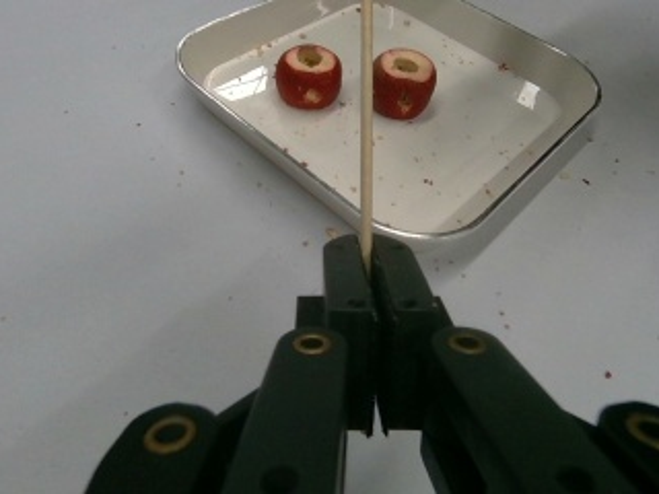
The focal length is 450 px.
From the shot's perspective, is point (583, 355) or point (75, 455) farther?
point (583, 355)

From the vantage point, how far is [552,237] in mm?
175

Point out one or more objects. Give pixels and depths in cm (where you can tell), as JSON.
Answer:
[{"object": "thin wooden skewer", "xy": [365, 124]}, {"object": "tray", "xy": [499, 155], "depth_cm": 19.4}]

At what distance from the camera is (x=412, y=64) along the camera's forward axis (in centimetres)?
19.6

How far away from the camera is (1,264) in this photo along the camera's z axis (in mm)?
145

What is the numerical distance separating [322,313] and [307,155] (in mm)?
111

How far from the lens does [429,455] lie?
74mm

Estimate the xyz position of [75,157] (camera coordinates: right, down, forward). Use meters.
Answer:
(-0.101, -0.036, 0.174)

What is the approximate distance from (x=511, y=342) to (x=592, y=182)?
9.3 centimetres

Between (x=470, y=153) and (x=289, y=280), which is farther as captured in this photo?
(x=470, y=153)

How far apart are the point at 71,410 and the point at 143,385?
2.0cm

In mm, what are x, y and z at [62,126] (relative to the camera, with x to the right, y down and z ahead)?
(-112, -50, 183)

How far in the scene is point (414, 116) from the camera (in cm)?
20.1

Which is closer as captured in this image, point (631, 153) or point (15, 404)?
point (15, 404)

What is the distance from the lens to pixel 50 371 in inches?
5.01

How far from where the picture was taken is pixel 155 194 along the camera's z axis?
0.549 feet

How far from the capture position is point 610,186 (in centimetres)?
19.5

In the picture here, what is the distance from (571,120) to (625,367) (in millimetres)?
116
